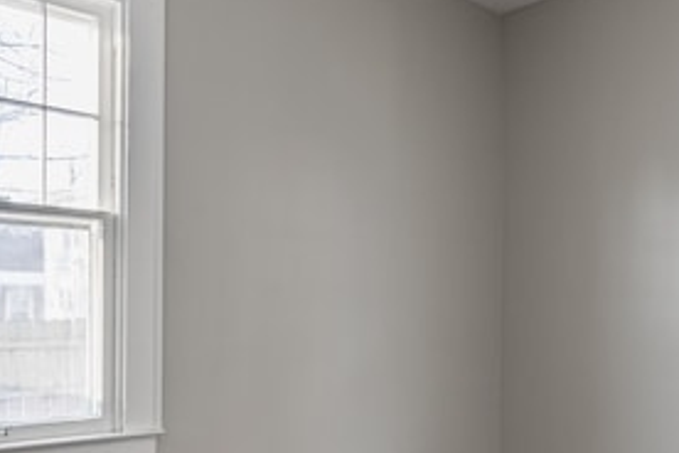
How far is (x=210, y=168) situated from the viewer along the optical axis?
11.1ft

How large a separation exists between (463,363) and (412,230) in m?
0.84

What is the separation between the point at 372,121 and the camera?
3.99 m

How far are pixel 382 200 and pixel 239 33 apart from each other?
105 cm

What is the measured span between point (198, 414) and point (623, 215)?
7.67 feet

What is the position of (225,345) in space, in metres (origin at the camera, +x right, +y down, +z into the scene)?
(-0.48, 0.53, 3.36)

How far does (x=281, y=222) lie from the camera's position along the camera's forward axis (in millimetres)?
3589

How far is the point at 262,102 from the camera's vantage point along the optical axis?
3582mm

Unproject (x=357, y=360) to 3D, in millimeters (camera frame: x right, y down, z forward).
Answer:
(101, 684, 3818)

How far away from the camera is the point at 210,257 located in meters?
3.36

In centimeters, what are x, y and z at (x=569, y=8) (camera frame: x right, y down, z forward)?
(130, -122, 426)

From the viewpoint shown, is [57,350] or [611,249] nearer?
[57,350]

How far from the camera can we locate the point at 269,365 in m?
3.49

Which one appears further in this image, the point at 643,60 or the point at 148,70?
the point at 643,60

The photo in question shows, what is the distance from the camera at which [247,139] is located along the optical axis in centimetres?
351

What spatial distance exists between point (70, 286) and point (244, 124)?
3.31 ft

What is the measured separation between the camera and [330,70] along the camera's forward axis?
3841 mm

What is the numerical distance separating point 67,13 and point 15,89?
1.22 feet

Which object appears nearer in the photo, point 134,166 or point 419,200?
point 134,166

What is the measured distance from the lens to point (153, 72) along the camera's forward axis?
10.7 ft

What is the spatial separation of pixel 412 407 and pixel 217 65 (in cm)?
195
